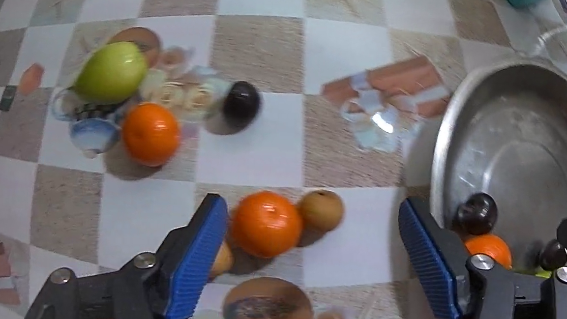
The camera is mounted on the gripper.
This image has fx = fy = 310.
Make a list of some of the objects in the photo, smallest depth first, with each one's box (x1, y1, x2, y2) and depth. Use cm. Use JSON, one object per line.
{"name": "small brown fruit", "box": [209, 241, 234, 279], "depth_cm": 14.9}
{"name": "small brown fruit", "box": [297, 190, 344, 231], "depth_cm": 16.3}
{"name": "green pear", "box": [72, 41, 148, 104], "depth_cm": 16.8}

